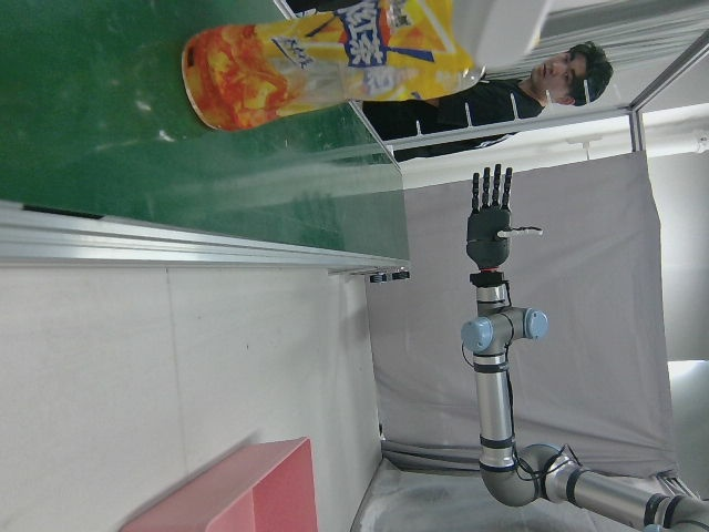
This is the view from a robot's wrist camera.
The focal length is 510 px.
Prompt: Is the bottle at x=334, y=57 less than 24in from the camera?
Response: Yes.

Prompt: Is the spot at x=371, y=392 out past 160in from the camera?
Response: No.

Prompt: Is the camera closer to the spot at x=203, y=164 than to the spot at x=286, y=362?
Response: Yes.

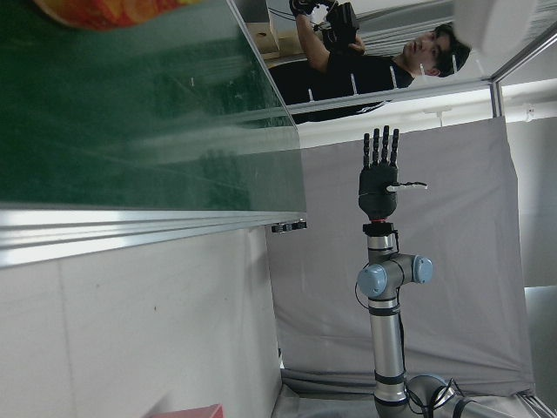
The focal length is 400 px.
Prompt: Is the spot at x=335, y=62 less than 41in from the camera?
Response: No.

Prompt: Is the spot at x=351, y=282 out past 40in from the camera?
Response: Yes.

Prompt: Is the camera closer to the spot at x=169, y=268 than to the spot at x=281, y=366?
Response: Yes.

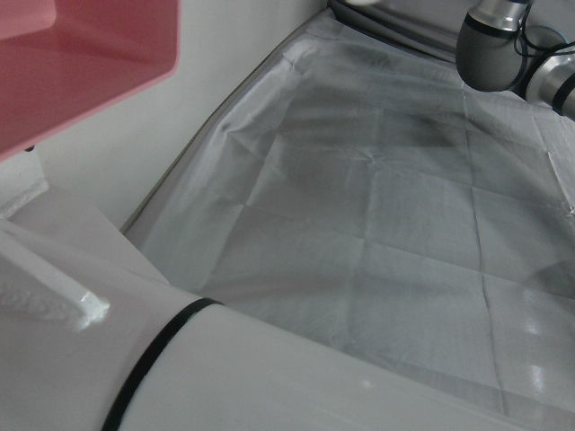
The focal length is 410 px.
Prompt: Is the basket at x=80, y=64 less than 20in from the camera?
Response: Yes.

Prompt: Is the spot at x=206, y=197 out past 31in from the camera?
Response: No.

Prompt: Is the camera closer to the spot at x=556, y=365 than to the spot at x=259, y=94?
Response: Yes.

